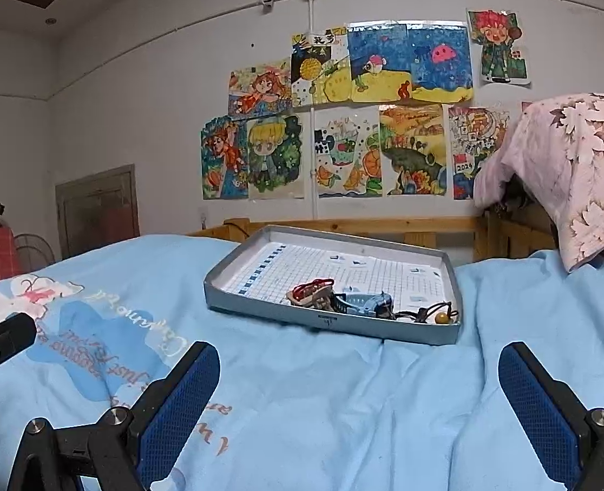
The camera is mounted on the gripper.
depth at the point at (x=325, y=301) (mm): 424
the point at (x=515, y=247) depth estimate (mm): 941
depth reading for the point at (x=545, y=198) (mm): 509
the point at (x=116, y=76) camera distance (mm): 1602
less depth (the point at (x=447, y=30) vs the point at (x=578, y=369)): point at (x=578, y=369)
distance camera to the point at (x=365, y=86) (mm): 1212
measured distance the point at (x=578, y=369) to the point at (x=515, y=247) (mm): 885
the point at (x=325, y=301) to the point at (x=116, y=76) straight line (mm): 1991
